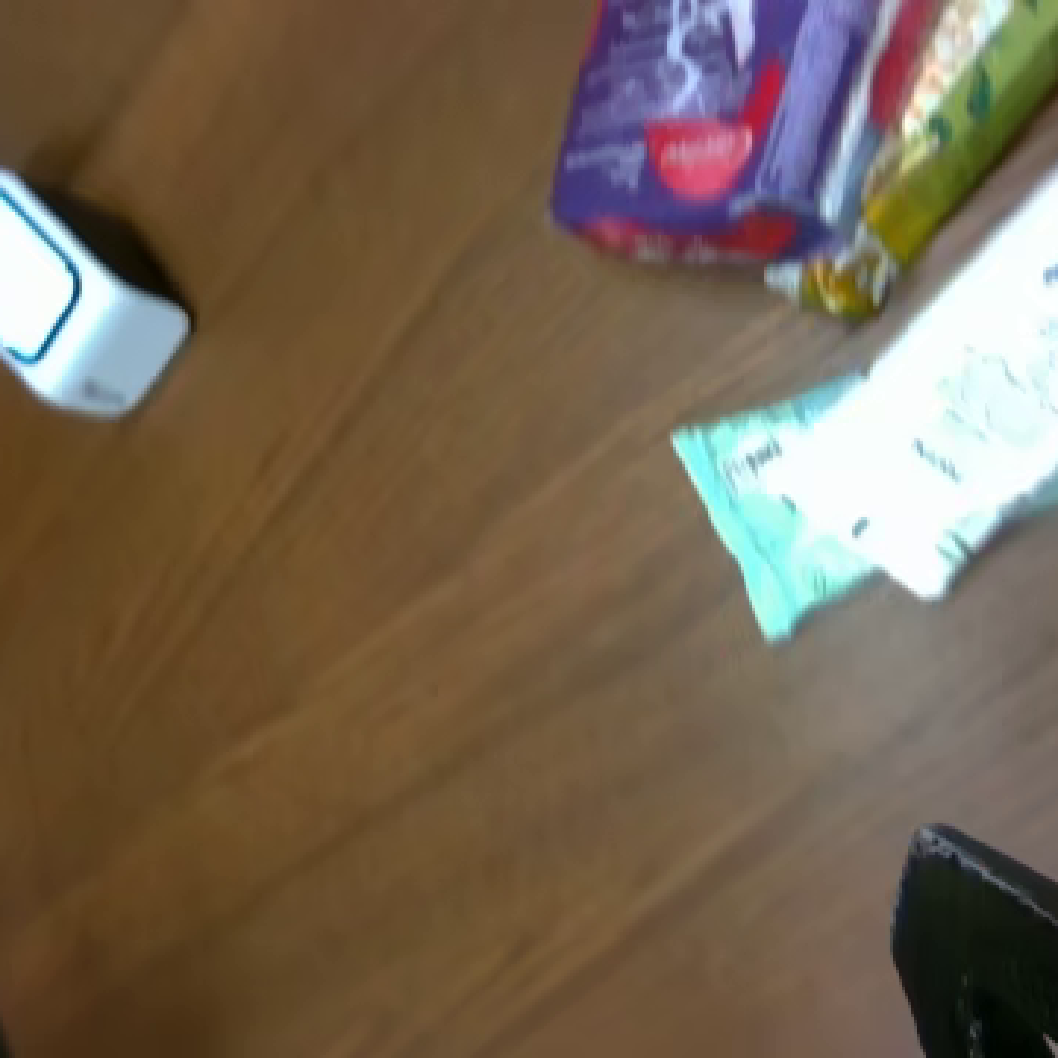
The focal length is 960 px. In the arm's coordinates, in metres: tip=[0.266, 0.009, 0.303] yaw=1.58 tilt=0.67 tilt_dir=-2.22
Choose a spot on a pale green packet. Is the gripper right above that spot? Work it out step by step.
Pale green packet: pixel (800, 568)
Going straight down, the gripper lands at: (877, 590)
Error right in the picture ≈ -0.027 m
Error up in the picture ≈ 0.007 m
Picture right, in the arm's axes = (cos(yaw), sin(yaw)) = (cos(1.58), sin(1.58)) = (-0.009, 1.000)
Picture up, in the arm's axes = (-sin(yaw), cos(yaw)) = (-1.000, -0.009)
Move = error right · picture right + error up · picture up = -0.027 · (-0.009, 1.000) + 0.007 · (-1.000, -0.009) = (-0.007, -0.027) m
Goal = tip + move = (0.266, 0.009) + (-0.007, -0.027) = (0.259, -0.018) m
Length of the move = √((-0.007)² + (-0.027)²) = 0.028 m
Lined up (within 0.02 m)? 0.028 ≥ 0.02, so no
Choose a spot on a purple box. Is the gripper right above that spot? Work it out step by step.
Purple box: pixel (721, 77)
Going straight down, the gripper lands at: (877, 590)
Error right in the picture ≈ -0.038 m
Error up in the picture ≈ 0.169 m
Picture right, in the arm's axes = (cos(yaw), sin(yaw)) = (cos(1.58), sin(1.58)) = (-0.009, 1.000)
Picture up, in the arm's axes = (-sin(yaw), cos(yaw)) = (-1.000, -0.009)
Move = error right · picture right + error up · picture up = -0.038 · (-0.009, 1.000) + 0.169 · (-1.000, -0.009) = (-0.169, -0.040) m
Goal = tip + move = (0.266, 0.009) + (-0.169, -0.040) = (0.097, -0.031) m
Length of the move = √((-0.169)² + (-0.040)²) = 0.174 m
Lined up (within 0.02 m)? 0.174 ≥ 0.02, so no
